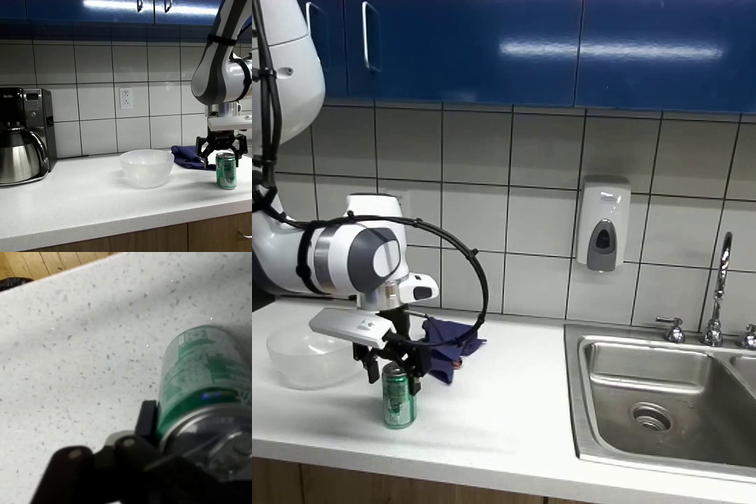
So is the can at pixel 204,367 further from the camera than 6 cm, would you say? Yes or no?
Yes

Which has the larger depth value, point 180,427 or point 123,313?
point 123,313

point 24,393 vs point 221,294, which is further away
point 24,393

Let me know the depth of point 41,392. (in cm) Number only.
24.2

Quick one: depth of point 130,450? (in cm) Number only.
10.9

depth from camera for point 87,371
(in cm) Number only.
22.7

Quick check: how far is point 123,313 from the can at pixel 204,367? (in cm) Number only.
8.5

